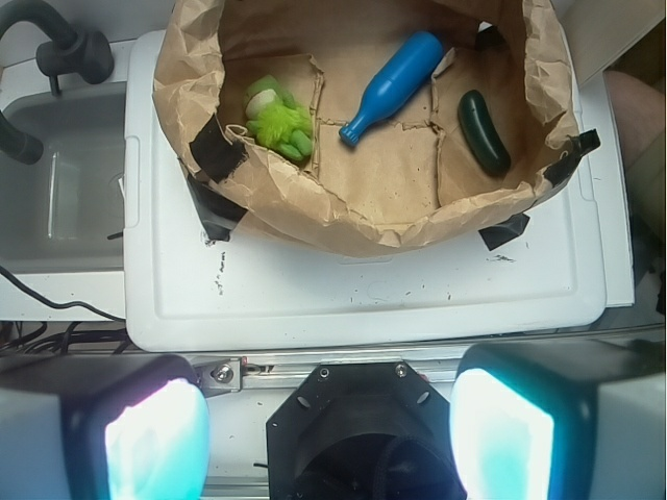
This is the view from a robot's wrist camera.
Suppose the picture is spun 180°: on which side of the green plush toy at x=278, y=122 does the blue bottle at x=401, y=77 land, left or right?
=> left
If a reach ended at the green plush toy at x=278, y=122 instead of the blue bottle at x=401, y=77, which way must the arm go to fix it, left or right?
=> right
